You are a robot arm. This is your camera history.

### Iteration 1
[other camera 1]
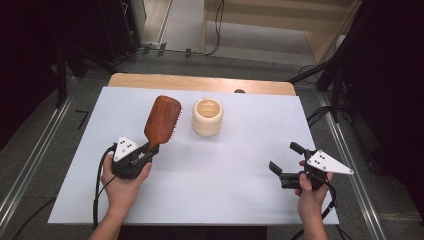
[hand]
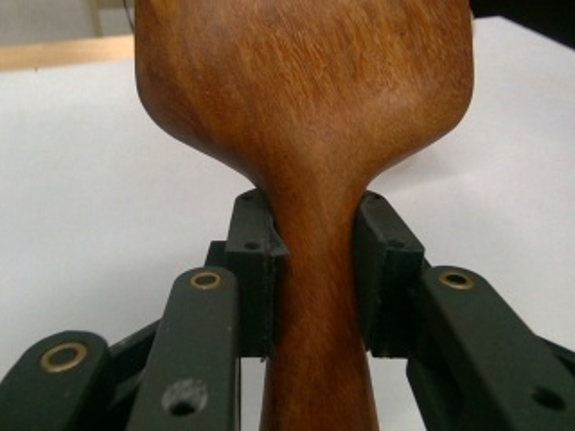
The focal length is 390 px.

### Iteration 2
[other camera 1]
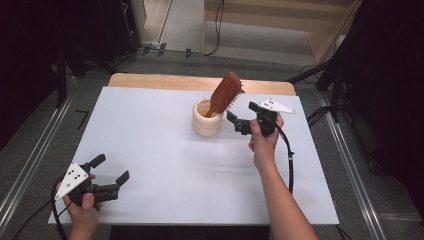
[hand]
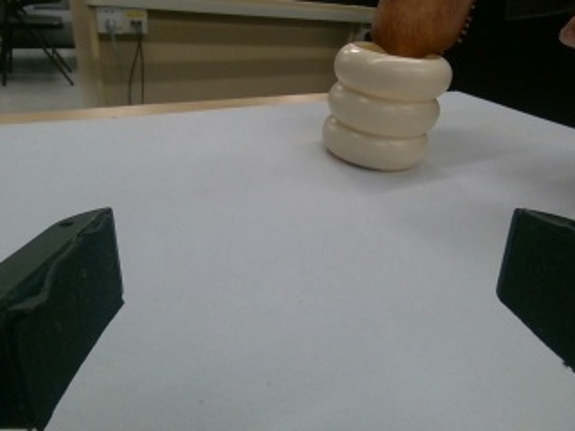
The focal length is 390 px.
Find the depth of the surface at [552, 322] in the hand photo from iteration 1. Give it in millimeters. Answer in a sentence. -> The scene depth at the surface at [552, 322] in the hand photo from iteration 1 is 207 millimetres.

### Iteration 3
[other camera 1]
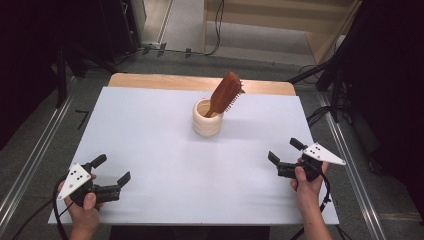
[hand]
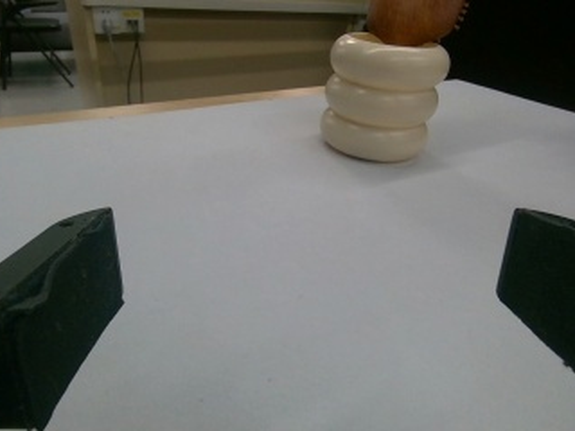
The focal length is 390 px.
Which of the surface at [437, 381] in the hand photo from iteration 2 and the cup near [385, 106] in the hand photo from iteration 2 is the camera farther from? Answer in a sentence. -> Comparing how far the surface at [437, 381] in the hand photo from iteration 2 and the cup near [385, 106] in the hand photo from iteration 2 are from the camera, the farther is the cup near [385, 106] in the hand photo from iteration 2.
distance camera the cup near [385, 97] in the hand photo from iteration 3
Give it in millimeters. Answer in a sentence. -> The camera is separated from the cup near [385, 97] in the hand photo from iteration 3 by 329 millimetres.
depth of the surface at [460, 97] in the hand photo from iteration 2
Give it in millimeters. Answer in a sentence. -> The surface at [460, 97] in the hand photo from iteration 2 has a depth from the camera of 652 millimetres.
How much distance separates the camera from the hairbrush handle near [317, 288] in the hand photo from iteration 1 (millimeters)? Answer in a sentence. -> The scene depth at the hairbrush handle near [317, 288] in the hand photo from iteration 1 is 74 millimetres.
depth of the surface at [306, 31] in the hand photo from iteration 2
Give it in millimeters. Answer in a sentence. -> The distance from the camera to the surface at [306, 31] in the hand photo from iteration 2 is 1675 millimetres.
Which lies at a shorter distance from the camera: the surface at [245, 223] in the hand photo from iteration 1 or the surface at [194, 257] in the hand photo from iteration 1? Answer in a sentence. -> Between the surface at [245, 223] in the hand photo from iteration 1 and the surface at [194, 257] in the hand photo from iteration 1, the one closer to the camera is the surface at [245, 223] in the hand photo from iteration 1.
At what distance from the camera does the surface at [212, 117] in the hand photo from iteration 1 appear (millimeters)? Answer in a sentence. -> The estimated depth of the surface at [212, 117] in the hand photo from iteration 1 from the camera is 74 millimetres.
